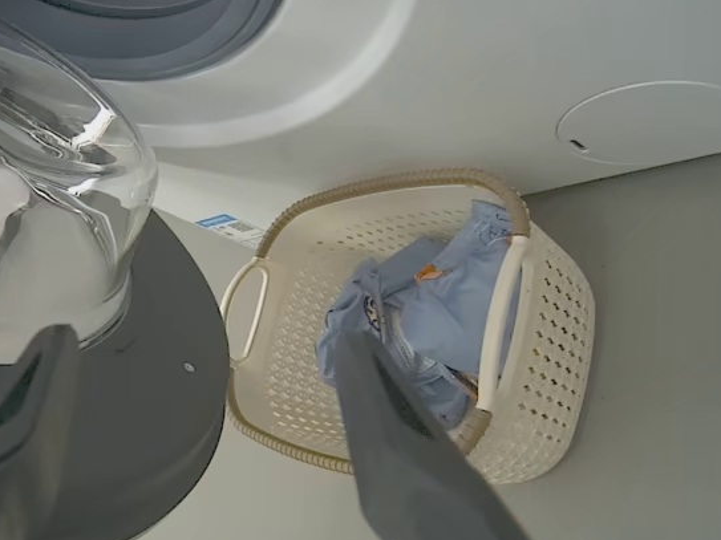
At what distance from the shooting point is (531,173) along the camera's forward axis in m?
0.536

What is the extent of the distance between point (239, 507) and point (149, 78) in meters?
0.458

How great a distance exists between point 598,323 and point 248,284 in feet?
0.926

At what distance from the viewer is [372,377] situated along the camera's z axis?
0.319 ft

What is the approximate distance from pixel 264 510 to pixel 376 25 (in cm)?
49.0

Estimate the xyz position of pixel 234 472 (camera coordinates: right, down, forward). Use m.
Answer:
(-0.137, 0.225, 0.729)

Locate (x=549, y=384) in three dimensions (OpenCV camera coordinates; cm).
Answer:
(11.2, 7.0, 45.3)

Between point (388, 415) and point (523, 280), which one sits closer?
point (388, 415)

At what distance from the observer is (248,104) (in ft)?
1.665

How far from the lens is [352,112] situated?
1.566 ft

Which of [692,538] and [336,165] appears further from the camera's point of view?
[336,165]

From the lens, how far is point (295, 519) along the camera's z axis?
647 millimetres

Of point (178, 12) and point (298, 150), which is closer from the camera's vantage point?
point (178, 12)

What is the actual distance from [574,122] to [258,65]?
0.682 feet

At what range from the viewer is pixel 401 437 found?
0.287ft

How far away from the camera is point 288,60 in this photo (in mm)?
453

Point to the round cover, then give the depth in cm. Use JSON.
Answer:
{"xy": [651, 122], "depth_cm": 45.1}

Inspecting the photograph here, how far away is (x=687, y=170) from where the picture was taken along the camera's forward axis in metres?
0.525
